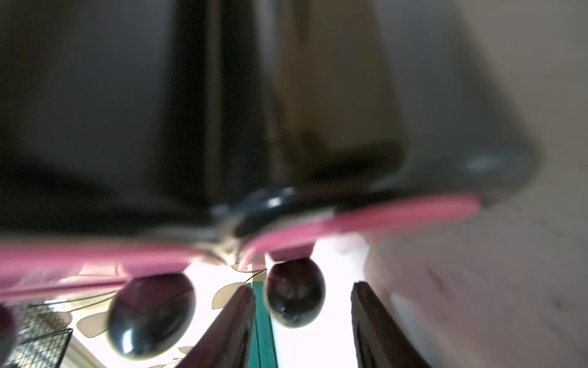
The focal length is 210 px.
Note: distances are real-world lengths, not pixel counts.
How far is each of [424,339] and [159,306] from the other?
99 millimetres

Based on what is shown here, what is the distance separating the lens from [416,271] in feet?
0.238

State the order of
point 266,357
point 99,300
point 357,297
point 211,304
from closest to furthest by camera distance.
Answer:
point 357,297
point 266,357
point 99,300
point 211,304

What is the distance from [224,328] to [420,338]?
67mm

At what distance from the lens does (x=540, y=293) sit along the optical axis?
0.045m

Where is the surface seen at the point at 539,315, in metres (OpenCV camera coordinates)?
(0.053, 0.028, 0.045)

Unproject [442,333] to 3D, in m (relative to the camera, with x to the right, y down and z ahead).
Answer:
(0.046, 0.045, 0.065)

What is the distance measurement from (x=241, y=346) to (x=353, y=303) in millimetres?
49

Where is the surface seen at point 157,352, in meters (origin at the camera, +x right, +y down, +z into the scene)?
(-0.057, 0.065, 0.084)

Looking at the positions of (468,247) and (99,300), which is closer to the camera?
(468,247)

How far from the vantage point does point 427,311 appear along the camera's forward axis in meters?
0.069

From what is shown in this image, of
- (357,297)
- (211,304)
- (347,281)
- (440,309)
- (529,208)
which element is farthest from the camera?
(211,304)

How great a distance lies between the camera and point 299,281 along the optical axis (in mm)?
98

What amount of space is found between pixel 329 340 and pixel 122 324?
0.119 m

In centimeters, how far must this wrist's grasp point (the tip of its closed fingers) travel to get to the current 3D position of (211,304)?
50.3

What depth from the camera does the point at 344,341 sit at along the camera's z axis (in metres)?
0.120

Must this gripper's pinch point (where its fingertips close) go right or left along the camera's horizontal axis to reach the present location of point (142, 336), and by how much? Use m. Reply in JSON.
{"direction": "left", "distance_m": 0.059}

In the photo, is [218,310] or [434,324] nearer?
[434,324]

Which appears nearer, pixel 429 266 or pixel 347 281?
pixel 429 266

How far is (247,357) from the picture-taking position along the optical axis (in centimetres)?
9.2

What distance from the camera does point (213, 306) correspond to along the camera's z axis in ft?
1.641

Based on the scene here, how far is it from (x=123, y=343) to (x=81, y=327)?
54.1 cm

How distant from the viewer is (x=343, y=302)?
12.0 cm

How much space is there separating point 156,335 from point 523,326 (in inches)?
4.53

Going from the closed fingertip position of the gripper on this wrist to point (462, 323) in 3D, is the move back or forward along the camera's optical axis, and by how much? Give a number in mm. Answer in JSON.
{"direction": "back", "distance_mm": 36}

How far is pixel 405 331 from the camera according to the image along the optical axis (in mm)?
78

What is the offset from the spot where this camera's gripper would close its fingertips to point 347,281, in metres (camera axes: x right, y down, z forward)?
(0.028, 0.002, 0.020)
